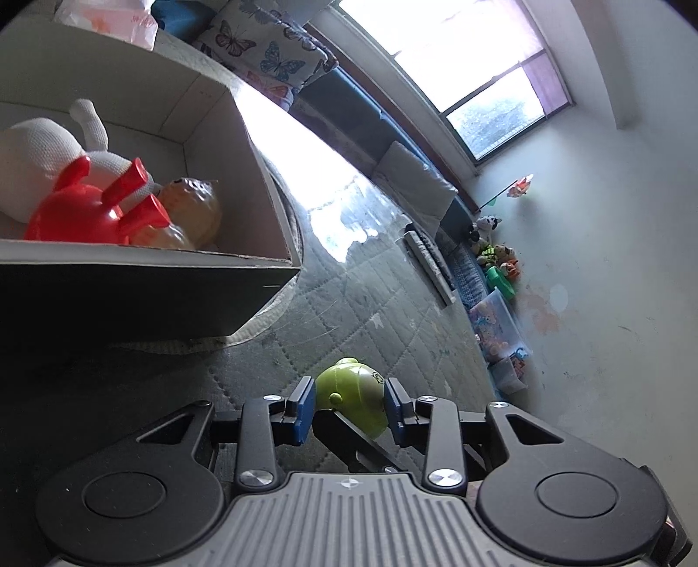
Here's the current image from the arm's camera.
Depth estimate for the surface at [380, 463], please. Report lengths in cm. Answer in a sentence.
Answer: The surface at [380, 463] sits about 13.2 centimetres away.
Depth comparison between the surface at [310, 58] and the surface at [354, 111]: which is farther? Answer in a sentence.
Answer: That would be the surface at [354, 111].
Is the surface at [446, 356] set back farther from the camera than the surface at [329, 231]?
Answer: Yes.
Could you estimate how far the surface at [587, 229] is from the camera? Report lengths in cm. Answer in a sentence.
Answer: The camera is 179.7 centimetres from the surface at [587, 229].
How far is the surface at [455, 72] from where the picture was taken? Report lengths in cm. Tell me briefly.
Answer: Close to 209.7 centimetres.
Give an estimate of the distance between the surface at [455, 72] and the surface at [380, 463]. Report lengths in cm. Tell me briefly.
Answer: About 295.3 centimetres, straight-line.
